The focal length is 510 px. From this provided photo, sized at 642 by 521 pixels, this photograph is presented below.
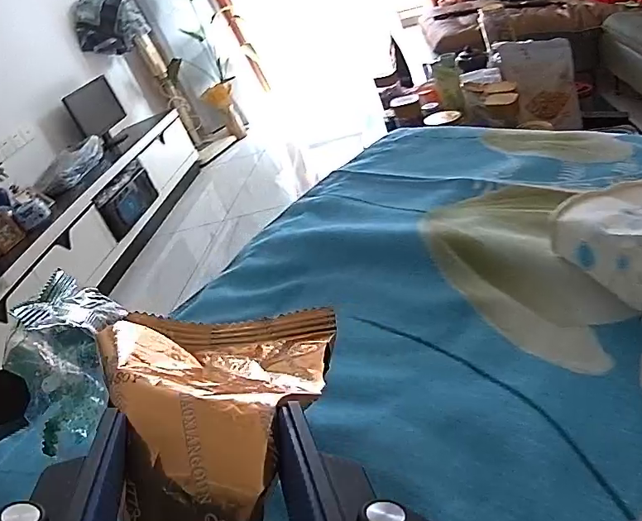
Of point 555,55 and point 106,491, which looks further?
point 555,55

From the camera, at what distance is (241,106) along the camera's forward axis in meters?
3.41

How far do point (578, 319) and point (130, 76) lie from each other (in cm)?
341.3

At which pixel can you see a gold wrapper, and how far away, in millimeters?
[203,435], 114 millimeters

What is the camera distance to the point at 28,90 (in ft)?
7.21

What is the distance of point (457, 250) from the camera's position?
0.872 feet

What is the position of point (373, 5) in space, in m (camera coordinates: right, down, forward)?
(0.494, -1.945, 3.568)

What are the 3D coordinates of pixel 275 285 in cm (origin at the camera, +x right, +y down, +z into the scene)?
(-2.7, 1.5, 30.2)

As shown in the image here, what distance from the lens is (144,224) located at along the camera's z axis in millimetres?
2384

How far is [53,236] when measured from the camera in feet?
5.92

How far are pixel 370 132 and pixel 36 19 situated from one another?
1.97m

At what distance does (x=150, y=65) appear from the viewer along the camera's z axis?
9.789 ft

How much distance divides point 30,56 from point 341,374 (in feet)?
9.06

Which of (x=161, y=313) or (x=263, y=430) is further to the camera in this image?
(x=161, y=313)

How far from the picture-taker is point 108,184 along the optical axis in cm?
218.5

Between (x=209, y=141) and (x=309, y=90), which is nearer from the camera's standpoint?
(x=209, y=141)

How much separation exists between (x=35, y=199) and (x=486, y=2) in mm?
2566

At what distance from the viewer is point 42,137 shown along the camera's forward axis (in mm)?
2252
